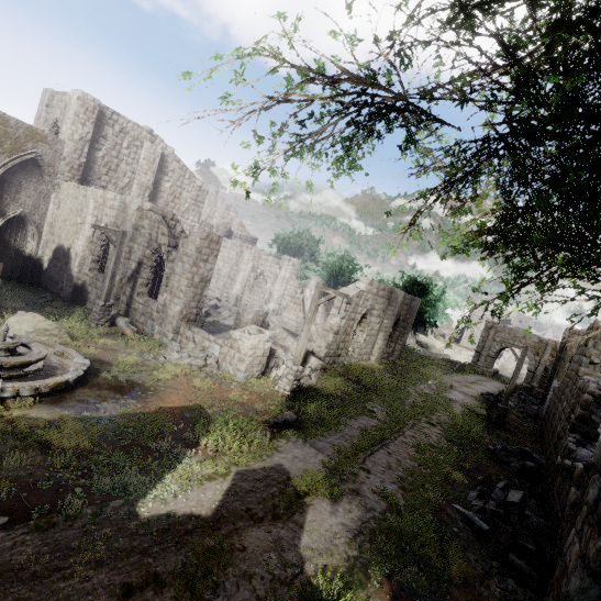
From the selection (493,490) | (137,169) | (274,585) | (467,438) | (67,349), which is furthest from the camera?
(137,169)

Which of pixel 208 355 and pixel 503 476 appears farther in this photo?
pixel 208 355

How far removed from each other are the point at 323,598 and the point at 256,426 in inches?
233

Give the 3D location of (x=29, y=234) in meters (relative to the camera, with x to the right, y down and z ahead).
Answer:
(-18.20, -4.35, 24.77)

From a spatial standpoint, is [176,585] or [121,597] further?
[176,585]

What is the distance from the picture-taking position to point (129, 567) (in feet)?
17.2

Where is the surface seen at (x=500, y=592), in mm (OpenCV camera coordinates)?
(4126, 6040, 6793)

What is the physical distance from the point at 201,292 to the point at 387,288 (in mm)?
13118

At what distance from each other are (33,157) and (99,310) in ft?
44.7

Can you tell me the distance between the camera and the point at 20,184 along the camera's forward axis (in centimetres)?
2349

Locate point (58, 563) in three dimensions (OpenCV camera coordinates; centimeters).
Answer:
(-346, 378, 504)

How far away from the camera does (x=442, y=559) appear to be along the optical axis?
729 centimetres

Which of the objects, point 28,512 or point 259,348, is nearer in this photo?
point 28,512

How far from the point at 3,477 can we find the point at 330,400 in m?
11.1

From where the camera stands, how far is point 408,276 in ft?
121

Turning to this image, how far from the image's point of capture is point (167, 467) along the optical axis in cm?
786

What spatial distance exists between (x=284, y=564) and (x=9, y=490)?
492 centimetres

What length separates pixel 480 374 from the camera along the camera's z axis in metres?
38.8

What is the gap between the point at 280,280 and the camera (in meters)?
31.4

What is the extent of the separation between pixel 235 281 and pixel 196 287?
17.5m

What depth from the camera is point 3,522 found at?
18.1ft

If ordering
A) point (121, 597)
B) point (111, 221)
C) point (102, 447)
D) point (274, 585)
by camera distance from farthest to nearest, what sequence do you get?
1. point (111, 221)
2. point (102, 447)
3. point (274, 585)
4. point (121, 597)

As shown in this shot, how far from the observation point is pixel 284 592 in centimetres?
546
